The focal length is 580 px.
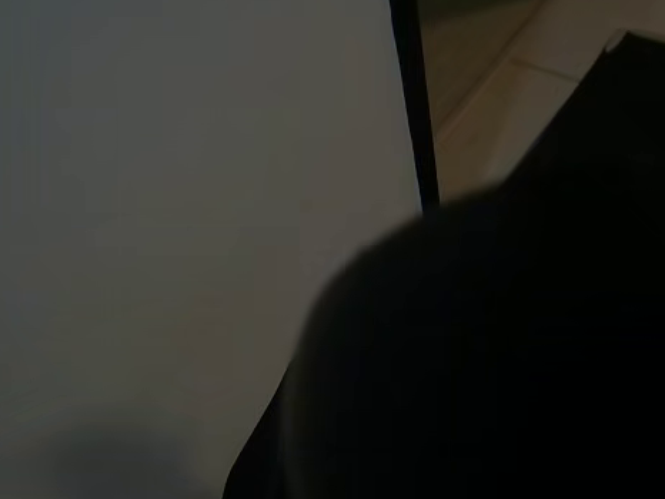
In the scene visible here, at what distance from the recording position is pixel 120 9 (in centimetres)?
27.2

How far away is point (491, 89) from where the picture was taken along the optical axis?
95.3cm

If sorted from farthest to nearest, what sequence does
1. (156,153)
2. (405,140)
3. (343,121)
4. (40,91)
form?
(405,140), (343,121), (156,153), (40,91)

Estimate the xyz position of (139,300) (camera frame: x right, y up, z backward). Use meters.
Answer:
(-0.122, -0.033, -0.369)

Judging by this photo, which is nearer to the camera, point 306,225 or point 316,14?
point 316,14

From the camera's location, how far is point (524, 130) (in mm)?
895

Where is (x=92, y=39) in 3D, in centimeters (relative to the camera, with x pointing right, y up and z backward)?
(-10.9, 9.5, -26.8)

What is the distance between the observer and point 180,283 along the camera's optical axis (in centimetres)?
39.4

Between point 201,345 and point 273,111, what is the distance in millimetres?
185

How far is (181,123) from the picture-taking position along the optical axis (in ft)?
1.087

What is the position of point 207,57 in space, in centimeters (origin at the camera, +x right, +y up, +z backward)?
(-6.9, 10.5, -32.5)

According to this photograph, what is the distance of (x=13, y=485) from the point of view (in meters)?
0.352

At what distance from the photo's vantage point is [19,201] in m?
0.276

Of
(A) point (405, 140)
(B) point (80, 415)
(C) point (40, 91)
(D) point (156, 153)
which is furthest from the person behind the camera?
(A) point (405, 140)

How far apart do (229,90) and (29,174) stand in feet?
0.407

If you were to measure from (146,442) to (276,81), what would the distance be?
0.934 feet

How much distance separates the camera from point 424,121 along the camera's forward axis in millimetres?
558

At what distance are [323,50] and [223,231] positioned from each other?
0.464ft

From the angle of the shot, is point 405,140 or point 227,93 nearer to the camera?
point 227,93

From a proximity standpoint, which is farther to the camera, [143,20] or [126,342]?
[126,342]

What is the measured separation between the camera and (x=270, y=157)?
408mm

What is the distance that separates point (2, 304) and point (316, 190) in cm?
24.6

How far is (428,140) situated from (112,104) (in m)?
0.363
